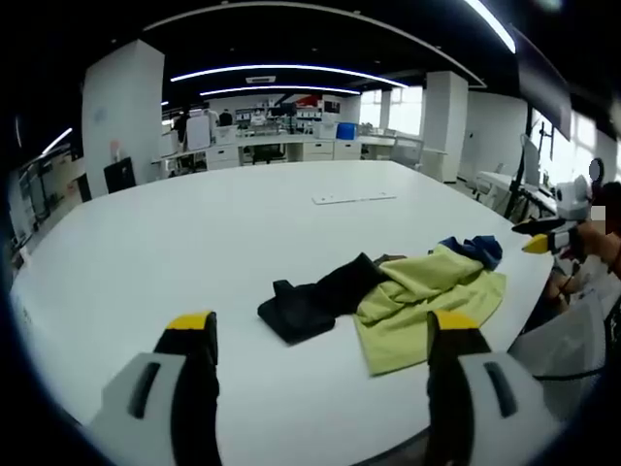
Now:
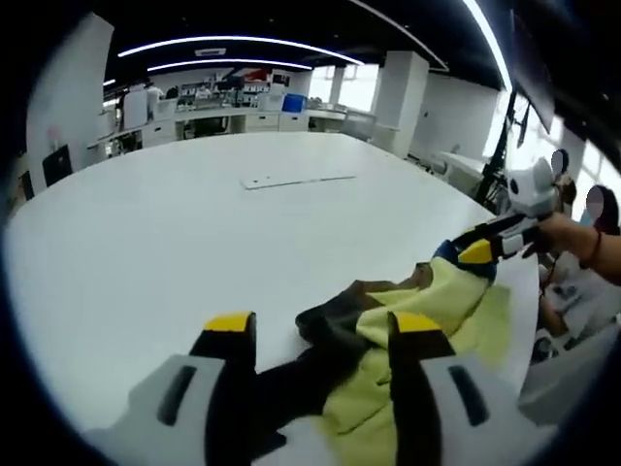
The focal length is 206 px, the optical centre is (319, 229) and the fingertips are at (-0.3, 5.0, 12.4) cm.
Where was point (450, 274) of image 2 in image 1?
[444, 251]
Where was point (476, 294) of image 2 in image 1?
[467, 269]
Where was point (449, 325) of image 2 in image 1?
[441, 282]
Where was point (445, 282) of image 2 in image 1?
[438, 254]
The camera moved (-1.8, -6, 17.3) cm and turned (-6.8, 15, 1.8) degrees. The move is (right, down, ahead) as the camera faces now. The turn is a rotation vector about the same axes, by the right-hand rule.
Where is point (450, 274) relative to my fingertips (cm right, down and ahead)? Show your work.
Match in image 1: (444, 251)
Lens distortion: noticeable, but triangulation still works here
Without the rotation = (444, 251) rotated by (6.8, -15, -1.8) degrees = (379, 223)
Parallax in x = 379 - 450 = -71 px
Pixels from centre = 379 - 319 = 60 px
Depth = (focal length * move right - pixels from centre * move ahead) / parallax = (206 * (-1.8) - 60 * 17.3) / (-71) = (-370.8 - 1038) / (-71) = -1408.8 / (-71) = 19.8 cm
Right of the camera ≈ 15.0 cm
Down from the camera ≈ 5.2 cm
Offset = (right, down, depth) - fingertips = (15.0, 5.2, 19.8) - (-0.3, 5.0, 12.4) = (15.3, 0.2, 7.4) cm
Would the fingertips close on that exact spot? no
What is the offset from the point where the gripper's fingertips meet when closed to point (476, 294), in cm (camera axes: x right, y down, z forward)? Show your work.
Match in image 1: (467, 269)
Lens distortion: noticeable, but triangulation still works here
Without the rotation = (467, 269) rotated by (6.8, -15, -1.8) degrees = (396, 237)
Parallax in x = 396 - 476 = -80 px
Pixels from centre = 396 - 319 = 77 px
Depth = (focal length * move right - pixels from centre * move ahead) / parallax = (206 * (-1.8) - 77 * 17.3) / (-80) = (-370.8 - 1332.1) / (-80) = -1702.9 / (-80) = 21.3 cm
Right of the camera ≈ 21.8 cm
Down from the camera ≈ 9.0 cm
Offset = (right, down, depth) - fingertips = (21.8, 9.0, 21.3) - (-0.3, 5.0, 12.4) = (22.1, 4.0, 8.9) cm
Would the fingertips close on that exact spot? no
